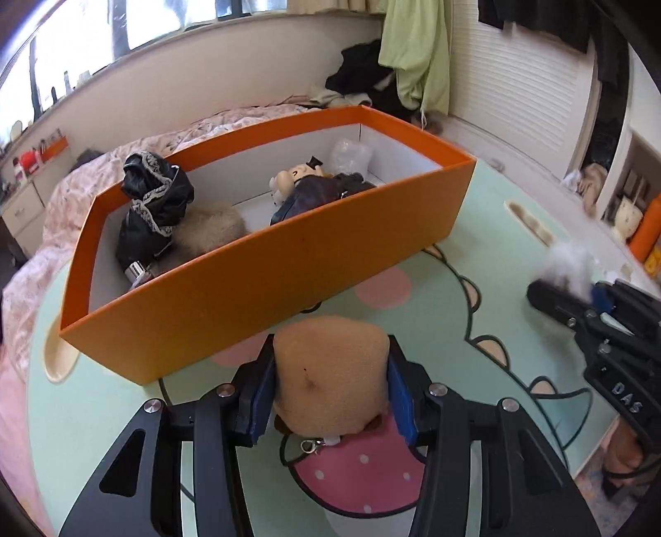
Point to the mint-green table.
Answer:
(103, 413)

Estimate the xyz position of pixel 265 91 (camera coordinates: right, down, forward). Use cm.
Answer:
(-32.3, -96.1, 102.9)

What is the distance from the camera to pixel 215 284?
0.088 metres

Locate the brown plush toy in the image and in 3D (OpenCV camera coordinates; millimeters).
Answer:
(331, 380), at (1, 39, 91)

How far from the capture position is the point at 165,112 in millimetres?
893

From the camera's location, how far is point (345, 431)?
0.297 feet

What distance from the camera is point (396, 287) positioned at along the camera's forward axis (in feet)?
0.503

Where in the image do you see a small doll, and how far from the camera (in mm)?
(302, 186), 152 mm

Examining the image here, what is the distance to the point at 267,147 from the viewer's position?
0.181 metres

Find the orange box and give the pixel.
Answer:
(265, 277)

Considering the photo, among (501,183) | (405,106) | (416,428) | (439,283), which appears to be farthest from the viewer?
(405,106)

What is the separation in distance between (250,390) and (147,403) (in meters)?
0.039

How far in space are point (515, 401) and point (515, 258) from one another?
0.150m

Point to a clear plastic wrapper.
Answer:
[351,153]

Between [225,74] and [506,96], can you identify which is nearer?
[506,96]

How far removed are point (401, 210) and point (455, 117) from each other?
41.43 inches

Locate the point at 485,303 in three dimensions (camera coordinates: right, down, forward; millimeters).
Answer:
(103, 17, 143)

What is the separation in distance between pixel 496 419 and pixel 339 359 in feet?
0.207

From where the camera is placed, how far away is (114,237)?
144 mm

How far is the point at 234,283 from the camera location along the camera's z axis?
0.093m

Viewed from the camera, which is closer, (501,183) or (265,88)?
(501,183)

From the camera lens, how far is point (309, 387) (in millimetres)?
91
